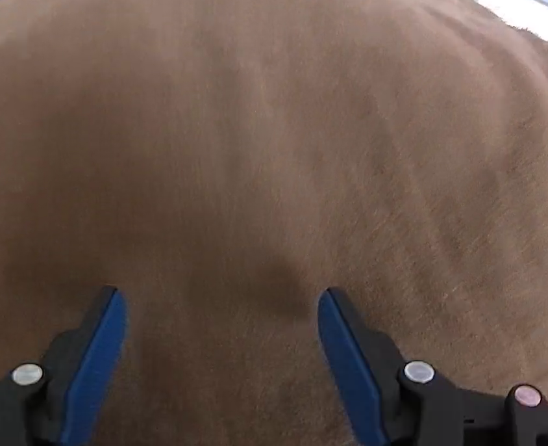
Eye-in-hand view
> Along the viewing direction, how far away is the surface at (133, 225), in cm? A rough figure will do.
about 14 cm
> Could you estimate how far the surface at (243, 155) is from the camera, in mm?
about 161 mm
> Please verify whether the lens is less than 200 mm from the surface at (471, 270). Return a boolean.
true
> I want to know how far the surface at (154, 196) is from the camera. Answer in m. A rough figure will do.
about 0.15 m
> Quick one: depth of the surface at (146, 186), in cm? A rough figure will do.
about 15 cm
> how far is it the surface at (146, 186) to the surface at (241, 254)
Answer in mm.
about 46 mm
